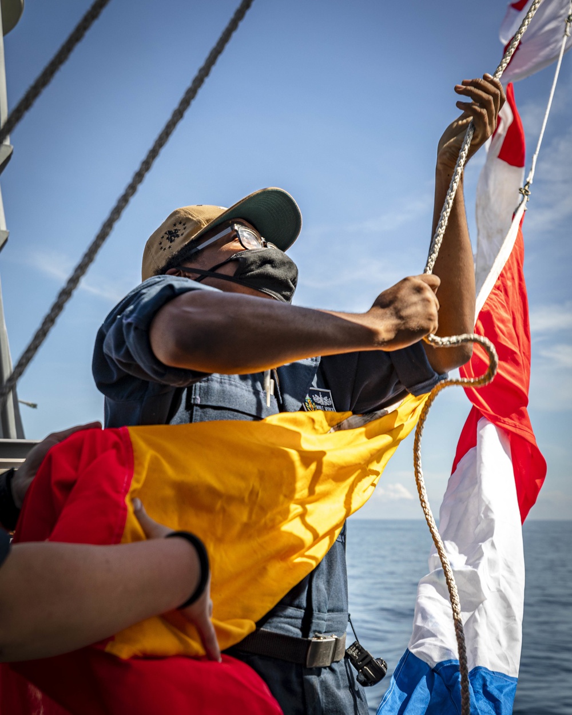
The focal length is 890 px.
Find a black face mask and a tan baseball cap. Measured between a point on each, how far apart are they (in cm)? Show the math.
Black face mask: pixel (259, 272), depth ≈ 136.4 cm
Tan baseball cap: pixel (205, 218), depth ≈ 142.3 cm
Difference across the image ≈ 12.7 cm
Depth difference = 142.3 − 136.4 = 5.9 cm
Total distance = √(difference across the image² + depth difference²) = √(12.7² + 5.9²) = 14.0 cm
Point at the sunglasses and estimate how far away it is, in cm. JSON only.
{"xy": [242, 235], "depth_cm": 139.9}
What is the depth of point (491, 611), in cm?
159.8
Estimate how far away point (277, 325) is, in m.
1.032
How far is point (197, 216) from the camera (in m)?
1.422
